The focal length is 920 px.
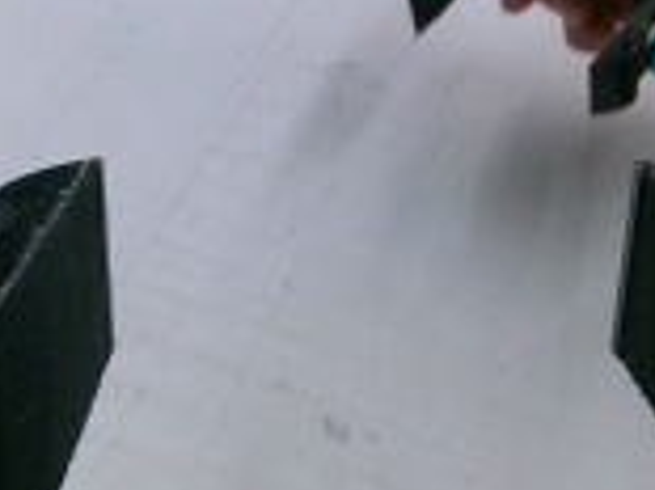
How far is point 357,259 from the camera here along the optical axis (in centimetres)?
32.6

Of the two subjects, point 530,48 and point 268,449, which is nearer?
point 268,449

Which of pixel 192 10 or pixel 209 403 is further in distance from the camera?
pixel 192 10

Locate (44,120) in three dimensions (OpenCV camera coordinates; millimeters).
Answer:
(-110, -48, 347)

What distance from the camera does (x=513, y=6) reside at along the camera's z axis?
14.84 inches

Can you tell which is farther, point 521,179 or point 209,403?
point 521,179

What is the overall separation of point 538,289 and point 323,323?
84 millimetres

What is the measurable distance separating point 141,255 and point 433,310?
0.327 feet

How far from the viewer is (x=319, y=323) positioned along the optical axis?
0.982 ft

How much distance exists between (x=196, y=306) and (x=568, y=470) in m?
0.123

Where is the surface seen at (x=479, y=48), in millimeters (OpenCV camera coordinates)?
(76, -99, 460)

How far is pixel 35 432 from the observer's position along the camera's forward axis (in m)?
0.080

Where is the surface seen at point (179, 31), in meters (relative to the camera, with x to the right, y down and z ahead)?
(-0.069, -0.099, 0.416)

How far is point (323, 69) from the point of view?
41.6 centimetres

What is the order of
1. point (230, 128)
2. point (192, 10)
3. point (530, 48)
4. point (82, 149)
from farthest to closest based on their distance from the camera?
point (530, 48) → point (192, 10) → point (230, 128) → point (82, 149)

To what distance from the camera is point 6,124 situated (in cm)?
34.1

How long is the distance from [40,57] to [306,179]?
0.128 meters

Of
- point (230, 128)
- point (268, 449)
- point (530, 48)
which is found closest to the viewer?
point (268, 449)

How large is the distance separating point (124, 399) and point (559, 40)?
0.327 metres

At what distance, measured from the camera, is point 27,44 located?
1.259 feet

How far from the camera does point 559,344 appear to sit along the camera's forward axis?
0.315 m

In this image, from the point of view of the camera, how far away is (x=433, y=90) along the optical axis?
0.421 metres

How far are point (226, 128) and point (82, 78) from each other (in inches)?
2.56
